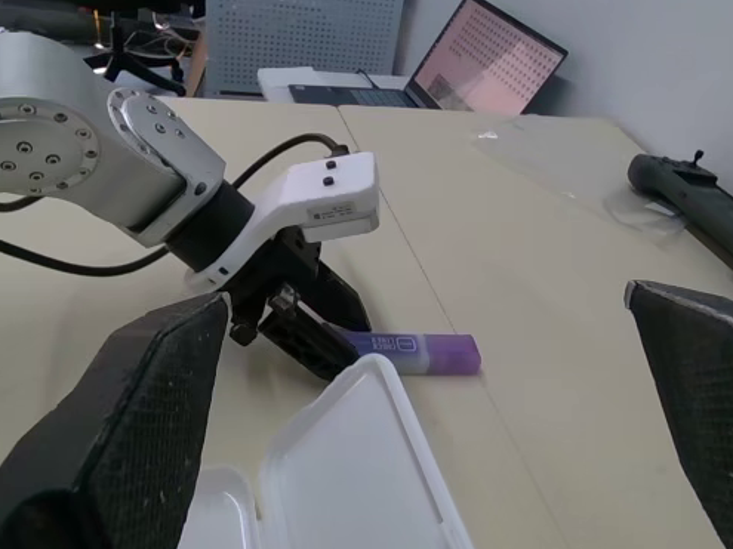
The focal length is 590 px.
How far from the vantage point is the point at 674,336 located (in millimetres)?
89

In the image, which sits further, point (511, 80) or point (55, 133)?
point (511, 80)

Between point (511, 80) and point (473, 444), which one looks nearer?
point (473, 444)

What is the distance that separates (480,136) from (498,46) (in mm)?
352

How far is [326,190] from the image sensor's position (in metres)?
0.30

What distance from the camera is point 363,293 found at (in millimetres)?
425

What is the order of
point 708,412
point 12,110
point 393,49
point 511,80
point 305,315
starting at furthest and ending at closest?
point 393,49, point 511,80, point 305,315, point 12,110, point 708,412

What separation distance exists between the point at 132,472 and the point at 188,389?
0.060 ft

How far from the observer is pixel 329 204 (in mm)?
300

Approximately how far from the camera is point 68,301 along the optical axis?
1.169 feet

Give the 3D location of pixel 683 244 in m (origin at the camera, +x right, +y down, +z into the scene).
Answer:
(0.321, -0.030, 0.584)

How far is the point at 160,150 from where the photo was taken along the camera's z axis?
286 mm

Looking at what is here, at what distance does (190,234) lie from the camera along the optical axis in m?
0.31

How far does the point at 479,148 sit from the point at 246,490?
502 mm

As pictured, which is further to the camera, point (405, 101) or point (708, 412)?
point (405, 101)

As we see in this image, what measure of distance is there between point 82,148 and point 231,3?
3.829ft

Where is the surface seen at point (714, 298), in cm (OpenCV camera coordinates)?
(5.2, 0.4, 8.7)

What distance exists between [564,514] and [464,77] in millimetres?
868

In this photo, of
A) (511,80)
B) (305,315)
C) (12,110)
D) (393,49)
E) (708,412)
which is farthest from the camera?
(393,49)

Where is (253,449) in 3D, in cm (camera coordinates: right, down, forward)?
(-5.8, 9.0, 30.7)

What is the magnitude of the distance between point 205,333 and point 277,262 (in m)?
0.23

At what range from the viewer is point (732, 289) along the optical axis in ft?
1.75

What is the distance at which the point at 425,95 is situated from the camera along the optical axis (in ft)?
3.67
